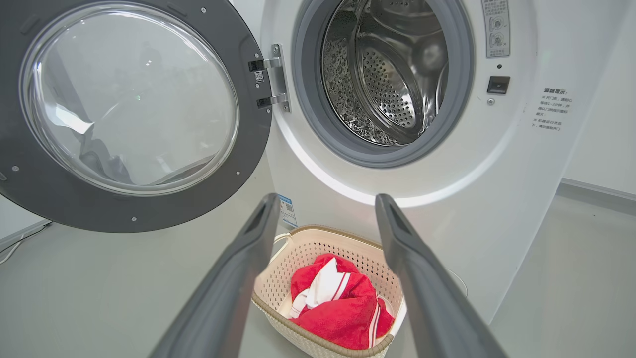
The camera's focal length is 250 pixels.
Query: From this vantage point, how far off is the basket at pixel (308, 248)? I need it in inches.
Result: ~22.9 in
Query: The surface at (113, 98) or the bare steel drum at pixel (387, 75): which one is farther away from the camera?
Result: the bare steel drum at pixel (387, 75)
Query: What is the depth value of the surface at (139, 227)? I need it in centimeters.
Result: ~41.9 cm
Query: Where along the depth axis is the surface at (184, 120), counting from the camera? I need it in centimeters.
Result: ~39.9 cm
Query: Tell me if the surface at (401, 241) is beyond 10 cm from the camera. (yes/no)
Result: no
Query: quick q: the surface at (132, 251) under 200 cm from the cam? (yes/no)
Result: yes
